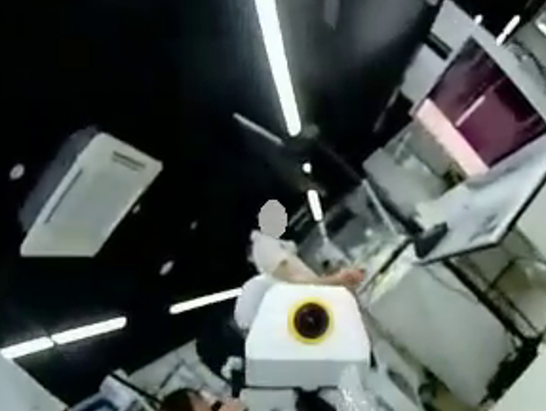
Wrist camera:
which of pixel (x=529, y=151) and pixel (x=320, y=14) does the camera see from farther away
Options: pixel (x=320, y=14) | pixel (x=529, y=151)
-> pixel (x=320, y=14)
what is distance of pixel (x=449, y=29) to the camera
Options: 4.0m | 1.8m
-> 4.0m
How far into the scene is pixel (x=143, y=185), counting from the camera?
Options: 2.9m | 1.5m
-> 2.9m
depth of pixel (x=413, y=333)
Options: 2.4m | 1.6m
-> 1.6m
Tell me whether pixel (x=101, y=322) is closer to the camera than pixel (x=524, y=103).
Options: Yes | No
-> No
